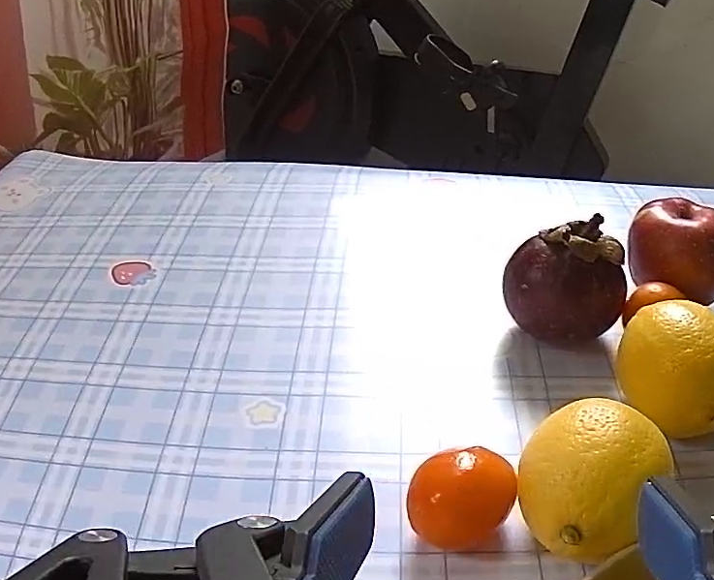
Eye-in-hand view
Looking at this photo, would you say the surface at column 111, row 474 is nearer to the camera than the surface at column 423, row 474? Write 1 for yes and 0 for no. 0
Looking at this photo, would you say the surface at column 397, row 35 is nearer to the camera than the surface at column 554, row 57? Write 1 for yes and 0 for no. 1
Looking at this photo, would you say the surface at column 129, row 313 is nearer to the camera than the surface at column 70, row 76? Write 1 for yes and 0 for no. 1
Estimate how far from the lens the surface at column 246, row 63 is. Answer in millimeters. 1268 millimeters
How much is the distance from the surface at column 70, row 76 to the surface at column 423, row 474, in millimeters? 889 millimeters
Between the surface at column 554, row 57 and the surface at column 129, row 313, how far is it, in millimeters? 1140 millimeters
